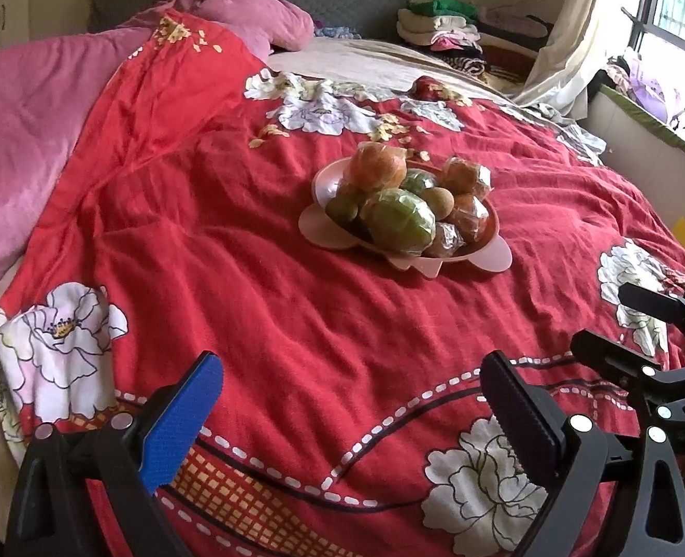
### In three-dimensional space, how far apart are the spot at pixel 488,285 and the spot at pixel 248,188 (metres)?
0.197

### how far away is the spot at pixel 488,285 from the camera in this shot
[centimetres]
20.9

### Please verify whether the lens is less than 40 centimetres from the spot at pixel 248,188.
Yes

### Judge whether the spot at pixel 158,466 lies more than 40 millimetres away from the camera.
Yes

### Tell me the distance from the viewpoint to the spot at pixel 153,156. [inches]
11.0

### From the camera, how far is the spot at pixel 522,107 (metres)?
1.306

